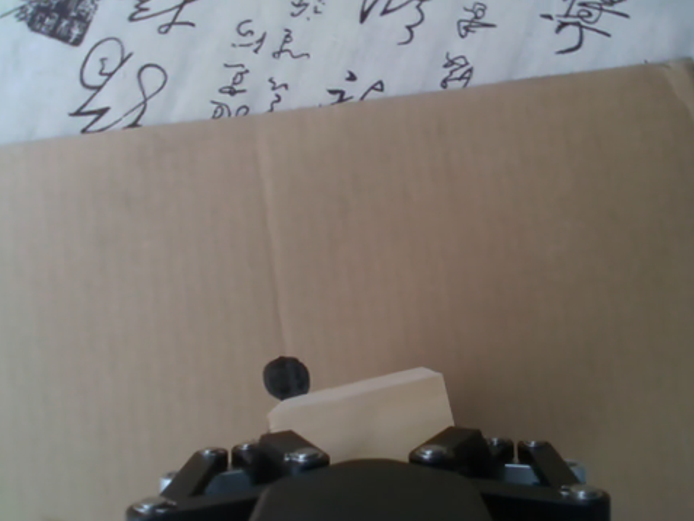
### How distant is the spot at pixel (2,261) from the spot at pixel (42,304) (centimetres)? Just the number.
2.9

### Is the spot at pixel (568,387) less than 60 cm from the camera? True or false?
True

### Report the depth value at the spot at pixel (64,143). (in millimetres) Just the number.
332

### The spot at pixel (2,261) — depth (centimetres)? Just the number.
32.5

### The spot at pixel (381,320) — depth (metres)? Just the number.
0.319

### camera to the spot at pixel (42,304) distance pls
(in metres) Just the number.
0.323

